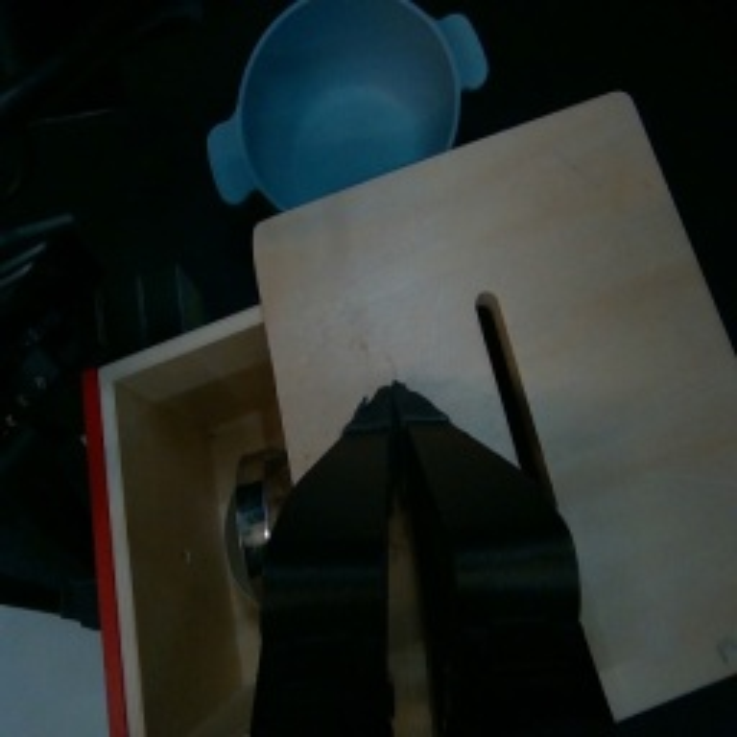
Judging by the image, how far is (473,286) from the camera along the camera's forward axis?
0.479 feet

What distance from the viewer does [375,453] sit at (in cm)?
10.2

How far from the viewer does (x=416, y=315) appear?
0.476 ft

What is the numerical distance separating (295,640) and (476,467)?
0.146 feet

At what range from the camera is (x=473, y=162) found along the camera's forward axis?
0.153m

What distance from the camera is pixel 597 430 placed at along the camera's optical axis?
5.41 inches

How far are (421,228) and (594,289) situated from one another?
0.190 feet

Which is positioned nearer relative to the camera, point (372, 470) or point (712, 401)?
point (372, 470)

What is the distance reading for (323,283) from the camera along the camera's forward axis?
147mm

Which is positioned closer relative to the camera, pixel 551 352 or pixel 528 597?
pixel 528 597

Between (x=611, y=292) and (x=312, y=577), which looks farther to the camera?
(x=611, y=292)

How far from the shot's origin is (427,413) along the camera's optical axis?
0.119m

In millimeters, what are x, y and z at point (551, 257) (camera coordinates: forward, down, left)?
(147, -27, -60)

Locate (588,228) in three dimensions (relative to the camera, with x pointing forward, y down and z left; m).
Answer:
(0.148, -0.035, -0.073)

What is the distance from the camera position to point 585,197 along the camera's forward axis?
5.91 inches

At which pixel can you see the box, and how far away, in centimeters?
[574, 260], 14.7 centimeters

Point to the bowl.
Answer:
(341, 116)

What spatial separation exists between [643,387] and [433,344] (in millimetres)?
66
